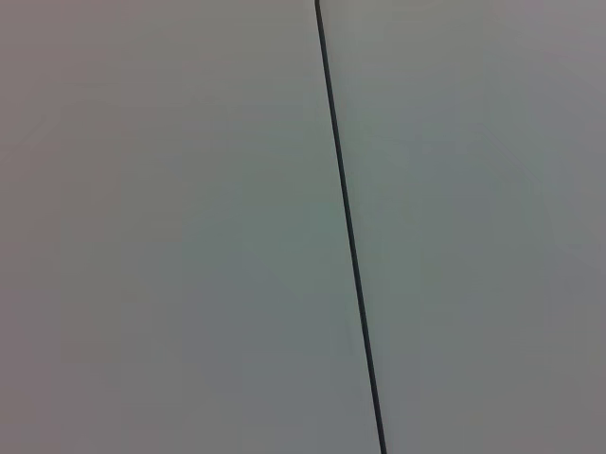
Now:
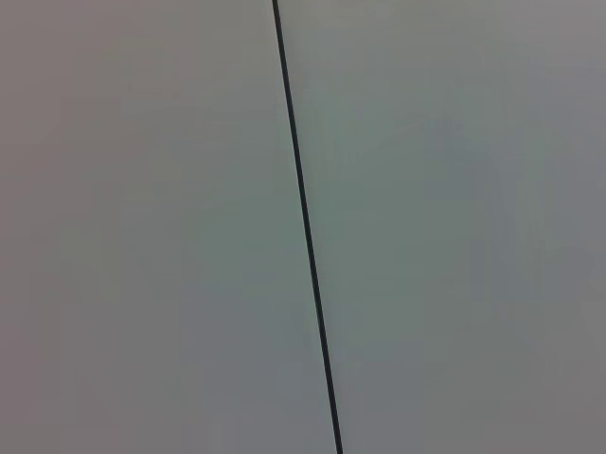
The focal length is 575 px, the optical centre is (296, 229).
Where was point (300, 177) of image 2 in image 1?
[346, 186]
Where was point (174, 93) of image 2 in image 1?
[225, 106]
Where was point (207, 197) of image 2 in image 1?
[257, 206]
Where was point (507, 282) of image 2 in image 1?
[551, 290]
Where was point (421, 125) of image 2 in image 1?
[465, 135]
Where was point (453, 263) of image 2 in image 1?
[497, 271]
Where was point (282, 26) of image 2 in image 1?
[328, 41]
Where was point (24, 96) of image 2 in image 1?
[85, 111]
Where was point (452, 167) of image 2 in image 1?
[495, 177]
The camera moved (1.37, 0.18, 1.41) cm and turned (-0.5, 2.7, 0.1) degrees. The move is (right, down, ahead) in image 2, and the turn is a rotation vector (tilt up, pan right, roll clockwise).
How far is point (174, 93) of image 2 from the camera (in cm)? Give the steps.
Match in image 1: (225, 106)
Lens distortion: small
Without the rotation = (225, 106) rotated by (0.5, -2.7, -0.1) degrees = (197, 100)
Parallax in x = 197 - 174 = 23 px
Pixels from centre = 197 - 296 = -99 px
Depth = (focal length · move right - pixels from centre · move ahead) / parallax = (575 · 1.37 - (-99) · 1.41) / 23 = (787.75 - (-139.59)) / 23 = 927.34 / 23 = 40.3 cm
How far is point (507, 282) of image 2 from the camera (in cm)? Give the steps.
Match in image 1: (551, 290)
Lens distortion: small
Without the rotation = (551, 290) rotated by (0.5, -2.7, -0.1) degrees = (519, 283)
Parallax in x = 519 - 507 = 12 px
Pixels from centre = 519 - 296 = 223 px
Depth = (focal length · move right - pixels from centre · move ahead) / parallax = (575 · 1.37 - 223 · 1.41) / 12 = (787.75 - 314.43) / 12 = 473.32 / 12 = 39.4 cm
